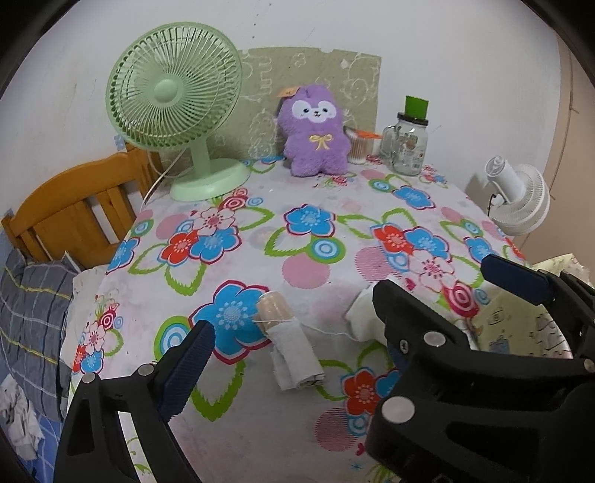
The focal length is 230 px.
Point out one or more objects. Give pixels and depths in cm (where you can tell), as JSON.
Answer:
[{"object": "flowered tablecloth", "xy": [305, 238], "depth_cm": 29.7}, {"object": "wooden headboard", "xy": [74, 208]}, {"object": "rolled grey-white cloth", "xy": [296, 359], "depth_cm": 16.6}]

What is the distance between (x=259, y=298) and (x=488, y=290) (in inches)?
11.41

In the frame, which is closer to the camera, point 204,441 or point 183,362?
point 183,362

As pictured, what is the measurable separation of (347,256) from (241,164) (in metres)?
0.32

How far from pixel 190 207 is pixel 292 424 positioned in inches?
14.30

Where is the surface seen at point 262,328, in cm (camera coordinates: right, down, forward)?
(-3.3, 6.1, 19.7)

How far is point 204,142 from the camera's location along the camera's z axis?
370mm

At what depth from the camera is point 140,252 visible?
0.28m

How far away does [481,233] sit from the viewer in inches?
12.34

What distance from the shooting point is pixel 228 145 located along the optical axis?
1.598 ft

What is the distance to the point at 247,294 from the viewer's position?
235 mm

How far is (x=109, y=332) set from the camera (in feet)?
0.61

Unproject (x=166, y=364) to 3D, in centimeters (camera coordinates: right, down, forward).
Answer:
(-5.4, 4.3, 7.5)

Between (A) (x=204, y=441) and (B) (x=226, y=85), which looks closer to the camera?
(A) (x=204, y=441)

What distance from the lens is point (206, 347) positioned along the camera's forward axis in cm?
10.2

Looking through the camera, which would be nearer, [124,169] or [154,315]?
[154,315]

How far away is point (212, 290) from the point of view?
0.24 meters

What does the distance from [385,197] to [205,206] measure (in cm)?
31.4
